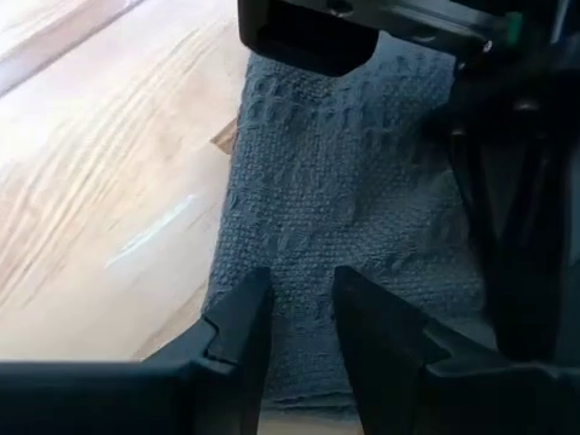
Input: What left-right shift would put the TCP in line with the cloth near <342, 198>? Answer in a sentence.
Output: To line the gripper up with the cloth near <342, 198>, it needs to move 0.011m to the right.
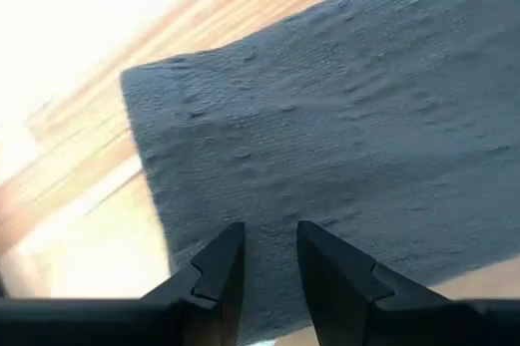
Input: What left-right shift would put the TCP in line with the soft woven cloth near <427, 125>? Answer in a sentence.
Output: To line the gripper up with the soft woven cloth near <427, 125>, it needs to move 0.057m to the right.
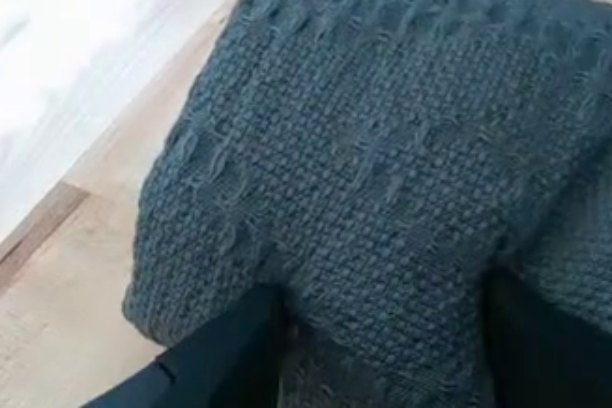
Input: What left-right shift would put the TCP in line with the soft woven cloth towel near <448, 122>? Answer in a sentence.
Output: To line the gripper up with the soft woven cloth towel near <448, 122>, it needs to move 0.012m to the right.
